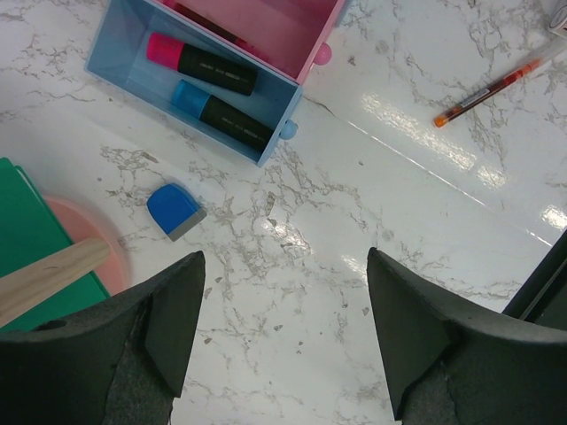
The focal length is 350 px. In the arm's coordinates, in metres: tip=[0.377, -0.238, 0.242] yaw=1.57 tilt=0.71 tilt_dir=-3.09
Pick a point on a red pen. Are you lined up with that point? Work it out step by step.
Red pen: pixel (485, 90)
Spot straight below the gripper: (296, 193)
Error right in the image: about 0.190 m
Error up in the image: about 0.106 m
Image right, in the arm's axes = (cos(yaw), sin(yaw)) = (cos(1.57), sin(1.57)) = (0.001, 1.000)
Image up, in the arm's axes = (-sin(yaw), cos(yaw)) = (-1.000, 0.001)
Move = error right * image right + error up * image up = 0.190 * (0.001, 1.000) + 0.106 * (-1.000, 0.001) = (-0.106, 0.190) m
Target = tip + move = (0.377, -0.238) + (-0.106, 0.190) = (0.271, -0.048) m
Distance to move = sqrt((-0.106)^2 + 0.190^2) = 0.218 m
Lined up (within 0.02 m)? 0.218 >= 0.02, so no
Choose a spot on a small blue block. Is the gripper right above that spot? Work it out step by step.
Small blue block: pixel (174, 211)
Spot straight below the gripper: (296, 193)
Error right in the image: about -0.124 m
Error up in the image: about -0.014 m
Image right, in the arm's axes = (cos(yaw), sin(yaw)) = (cos(1.57), sin(1.57)) = (0.001, 1.000)
Image up, in the arm's axes = (-sin(yaw), cos(yaw)) = (-1.000, 0.001)
Move = error right * image right + error up * image up = -0.124 * (0.001, 1.000) + (-0.014) * (-1.000, 0.001) = (0.014, -0.124) m
Target = tip + move = (0.377, -0.238) + (0.014, -0.124) = (0.391, -0.362) m
Distance to move = sqrt(0.014^2 + (-0.124)^2) = 0.125 m
Lined up (within 0.02 m)? 0.125 >= 0.02, so no
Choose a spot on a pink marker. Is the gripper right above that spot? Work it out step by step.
Pink marker: pixel (203, 61)
Spot straight below the gripper: (296, 193)
Error right in the image: about -0.088 m
Error up in the image: about 0.130 m
Image right, in the arm's axes = (cos(yaw), sin(yaw)) = (cos(1.57), sin(1.57)) = (0.001, 1.000)
Image up, in the arm's axes = (-sin(yaw), cos(yaw)) = (-1.000, 0.001)
Move = error right * image right + error up * image up = -0.088 * (0.001, 1.000) + 0.130 * (-1.000, 0.001) = (-0.130, -0.088) m
Target = tip + move = (0.377, -0.238) + (-0.130, -0.088) = (0.247, -0.326) m
Distance to move = sqrt((-0.130)^2 + (-0.088)^2) = 0.157 m
Lined up (within 0.02 m)? 0.157 >= 0.02, so no
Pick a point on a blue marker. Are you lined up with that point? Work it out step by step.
Blue marker: pixel (221, 112)
Spot straight below the gripper: (296, 193)
Error right in the image: about -0.072 m
Error up in the image: about 0.083 m
Image right, in the arm's axes = (cos(yaw), sin(yaw)) = (cos(1.57), sin(1.57)) = (0.001, 1.000)
Image up, in the arm's axes = (-sin(yaw), cos(yaw)) = (-1.000, 0.001)
Move = error right * image right + error up * image up = -0.072 * (0.001, 1.000) + 0.083 * (-1.000, 0.001) = (-0.083, -0.072) m
Target = tip + move = (0.377, -0.238) + (-0.083, -0.072) = (0.294, -0.310) m
Distance to move = sqrt((-0.083)^2 + (-0.072)^2) = 0.110 m
Lined up (within 0.02 m)? 0.110 >= 0.02, so no
